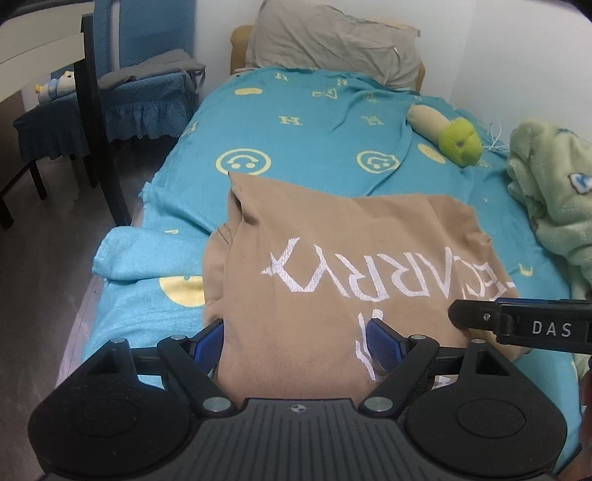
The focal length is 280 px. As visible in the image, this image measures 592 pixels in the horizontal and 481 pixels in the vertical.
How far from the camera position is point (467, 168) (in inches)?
17.56

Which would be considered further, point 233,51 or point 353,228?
point 233,51

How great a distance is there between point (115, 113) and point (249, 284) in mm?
965

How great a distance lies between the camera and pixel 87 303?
23.27 inches

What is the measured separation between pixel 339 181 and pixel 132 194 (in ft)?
2.984

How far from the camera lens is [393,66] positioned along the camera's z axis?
0.837 m

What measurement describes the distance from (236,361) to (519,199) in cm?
61.4

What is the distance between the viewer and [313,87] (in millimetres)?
671

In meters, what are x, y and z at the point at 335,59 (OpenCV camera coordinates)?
(0.132, -0.721, 0.809)

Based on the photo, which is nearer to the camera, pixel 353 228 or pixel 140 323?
pixel 140 323

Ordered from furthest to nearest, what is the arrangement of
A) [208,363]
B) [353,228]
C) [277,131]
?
[277,131] → [353,228] → [208,363]

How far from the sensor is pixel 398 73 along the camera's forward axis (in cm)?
85.6

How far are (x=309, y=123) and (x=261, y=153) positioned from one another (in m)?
0.168

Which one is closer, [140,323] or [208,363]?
[208,363]

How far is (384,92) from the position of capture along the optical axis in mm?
762

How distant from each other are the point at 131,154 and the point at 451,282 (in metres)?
1.401

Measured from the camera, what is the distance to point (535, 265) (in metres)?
0.331

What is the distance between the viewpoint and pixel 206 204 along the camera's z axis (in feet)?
0.928

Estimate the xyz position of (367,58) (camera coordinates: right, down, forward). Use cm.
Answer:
(25.5, -74.4, 81.5)

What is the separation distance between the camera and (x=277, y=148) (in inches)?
15.26

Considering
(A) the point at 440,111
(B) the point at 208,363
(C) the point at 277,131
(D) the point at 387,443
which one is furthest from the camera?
(A) the point at 440,111

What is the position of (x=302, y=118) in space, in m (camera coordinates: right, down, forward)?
(0.006, -0.273, 0.498)

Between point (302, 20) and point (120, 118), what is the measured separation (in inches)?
29.06
